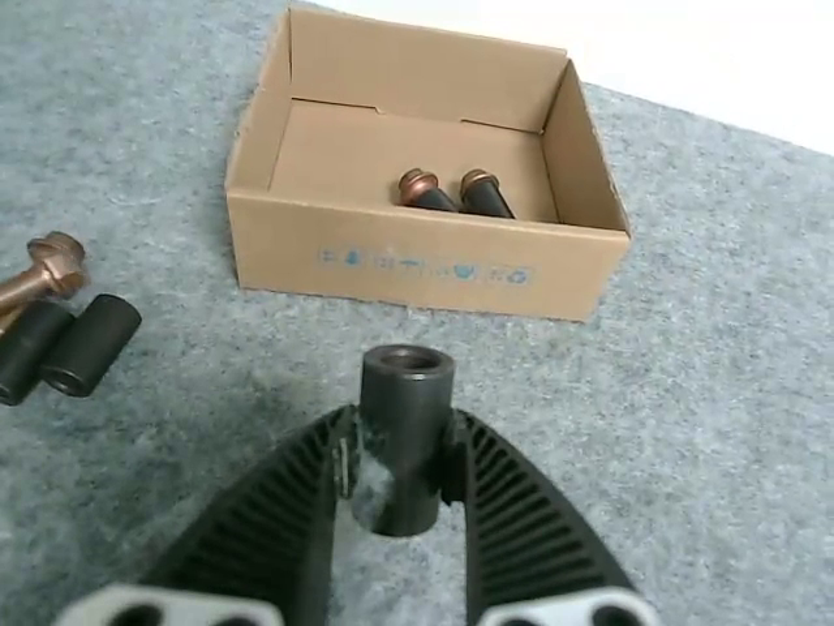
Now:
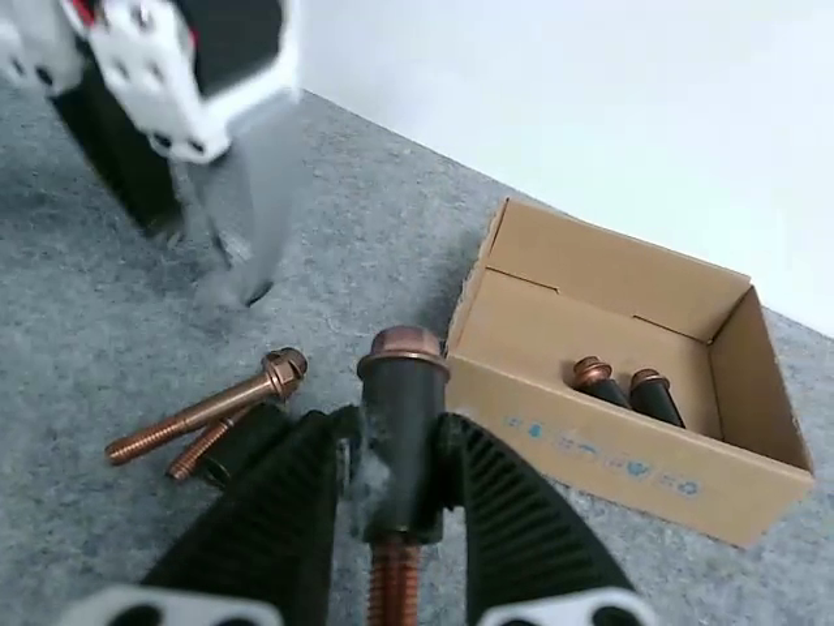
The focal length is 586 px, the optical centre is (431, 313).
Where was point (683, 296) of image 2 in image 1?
[505, 87]
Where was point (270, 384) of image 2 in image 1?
[35, 278]
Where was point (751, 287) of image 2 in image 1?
[569, 61]
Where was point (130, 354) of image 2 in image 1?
out of view
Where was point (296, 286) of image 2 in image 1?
[61, 163]
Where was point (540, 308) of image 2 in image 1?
[360, 132]
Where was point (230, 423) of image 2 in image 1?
[1, 331]
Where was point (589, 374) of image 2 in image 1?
[414, 188]
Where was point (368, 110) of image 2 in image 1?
out of view
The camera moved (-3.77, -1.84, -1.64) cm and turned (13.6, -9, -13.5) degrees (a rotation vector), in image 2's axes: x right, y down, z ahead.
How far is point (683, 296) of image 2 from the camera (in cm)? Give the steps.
In image 1: (505, 87)
Lens distortion: small
Without the rotation = (505, 87) rotated by (-13.6, 9, 13.5) degrees = (628, 263)
Shift in x = 628 − 683 = -55 px
Pixels from centre = 628 − 431 = 197 px
Depth = (focal length × move right − pixels from centre × move ahead) / shift = (586 × (-3.77) − 197 × (-1.64)) / (-55) = (-2209.22 − (-323.08)) / (-55) = -1886.14 / (-55) = 34.3 cm
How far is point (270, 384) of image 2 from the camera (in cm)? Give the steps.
In image 1: (35, 278)
Lens distortion: small
Without the rotation = (35, 278) rotated by (-13.6, 9, 13.5) degrees = (159, 340)
Shift in x = 159 − 270 = -111 px
Pixels from centre = 159 − 431 = -272 px
Depth = (focal length × move right − pixels from centre × move ahead) / shift = (586 × (-3.77) − (-272) × (-1.64)) / (-111) = (-2209.22 − 446.08) / (-111) = -2655.3 / (-111) = 23.9 cm
